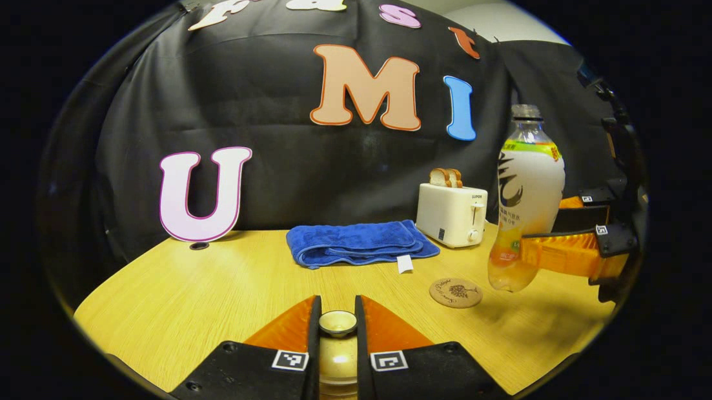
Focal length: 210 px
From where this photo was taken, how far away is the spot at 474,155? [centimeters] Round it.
69 cm
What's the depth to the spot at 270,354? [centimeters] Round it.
6 cm
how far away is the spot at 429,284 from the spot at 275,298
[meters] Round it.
0.23 m
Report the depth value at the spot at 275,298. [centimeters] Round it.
24 cm
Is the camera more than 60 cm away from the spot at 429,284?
no
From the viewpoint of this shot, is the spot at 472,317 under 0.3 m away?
yes
